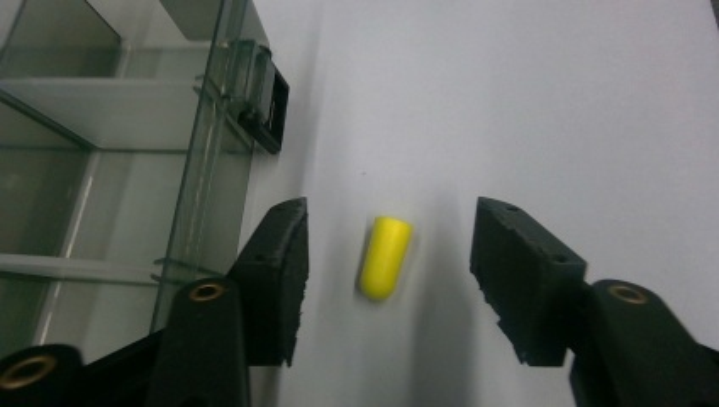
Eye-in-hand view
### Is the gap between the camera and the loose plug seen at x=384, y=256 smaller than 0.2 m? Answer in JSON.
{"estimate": true}

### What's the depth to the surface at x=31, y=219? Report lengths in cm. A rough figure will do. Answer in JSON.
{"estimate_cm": 12}

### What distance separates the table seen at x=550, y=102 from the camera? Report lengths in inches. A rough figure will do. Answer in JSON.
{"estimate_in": 5}

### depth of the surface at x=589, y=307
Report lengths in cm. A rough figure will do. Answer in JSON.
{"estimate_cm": 6}

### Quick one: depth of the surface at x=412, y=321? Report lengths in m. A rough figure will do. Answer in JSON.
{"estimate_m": 0.12}

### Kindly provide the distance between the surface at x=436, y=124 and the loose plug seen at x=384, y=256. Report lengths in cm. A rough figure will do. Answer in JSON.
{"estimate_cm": 6}

